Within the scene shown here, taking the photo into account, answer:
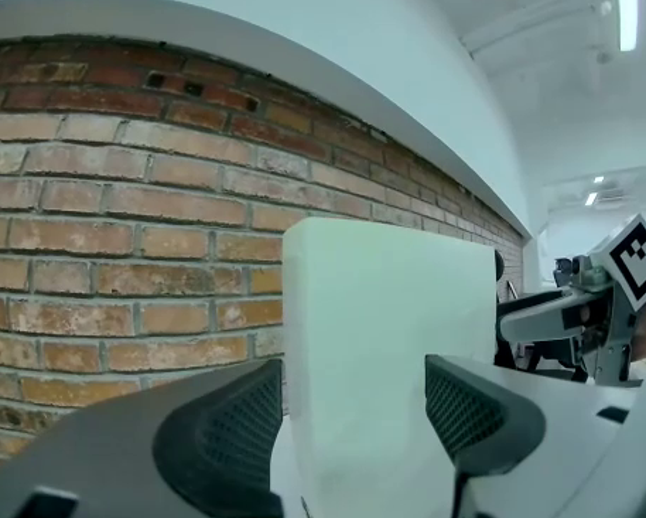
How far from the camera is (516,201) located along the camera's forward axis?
125.1cm

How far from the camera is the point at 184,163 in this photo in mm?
325

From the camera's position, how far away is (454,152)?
0.574 metres

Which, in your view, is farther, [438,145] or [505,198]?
[505,198]

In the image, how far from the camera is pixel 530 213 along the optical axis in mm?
1862

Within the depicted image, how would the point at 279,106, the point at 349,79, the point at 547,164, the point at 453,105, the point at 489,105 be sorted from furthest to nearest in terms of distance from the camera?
1. the point at 547,164
2. the point at 489,105
3. the point at 453,105
4. the point at 279,106
5. the point at 349,79

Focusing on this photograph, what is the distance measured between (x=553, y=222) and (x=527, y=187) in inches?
130.50

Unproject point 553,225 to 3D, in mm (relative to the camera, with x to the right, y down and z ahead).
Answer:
(5447, -822, 3357)

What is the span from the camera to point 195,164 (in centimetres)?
33.5

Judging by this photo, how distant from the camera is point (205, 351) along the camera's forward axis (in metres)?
0.327

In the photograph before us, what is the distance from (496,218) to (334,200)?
1.500 meters

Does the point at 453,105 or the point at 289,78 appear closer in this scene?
the point at 289,78

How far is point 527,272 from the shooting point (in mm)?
1918

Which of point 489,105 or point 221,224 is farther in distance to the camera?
point 489,105

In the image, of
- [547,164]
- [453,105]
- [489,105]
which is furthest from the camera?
[547,164]

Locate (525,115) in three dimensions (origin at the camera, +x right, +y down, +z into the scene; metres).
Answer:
(2.601, -1.959, 1.757)

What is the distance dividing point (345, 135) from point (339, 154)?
68mm

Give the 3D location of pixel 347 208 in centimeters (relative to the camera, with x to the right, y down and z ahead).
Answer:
(5.6, -12.1, 50.2)

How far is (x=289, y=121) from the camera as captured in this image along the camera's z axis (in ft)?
1.412

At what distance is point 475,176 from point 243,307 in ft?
3.058

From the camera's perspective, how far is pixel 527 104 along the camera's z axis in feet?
5.168

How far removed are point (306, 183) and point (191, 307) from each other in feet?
1.056

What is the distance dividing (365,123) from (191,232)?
53.2 cm
